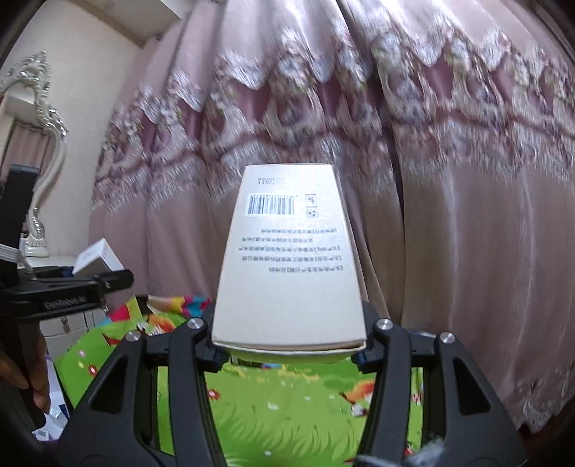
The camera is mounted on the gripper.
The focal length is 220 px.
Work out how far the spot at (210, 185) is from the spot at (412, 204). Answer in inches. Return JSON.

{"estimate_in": 23.8}

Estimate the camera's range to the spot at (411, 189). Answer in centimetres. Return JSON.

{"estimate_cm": 47.7}

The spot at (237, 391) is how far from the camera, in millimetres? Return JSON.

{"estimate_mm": 360}

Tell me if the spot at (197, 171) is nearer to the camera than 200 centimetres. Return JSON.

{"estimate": true}

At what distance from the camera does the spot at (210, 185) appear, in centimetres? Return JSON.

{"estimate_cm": 68.6}

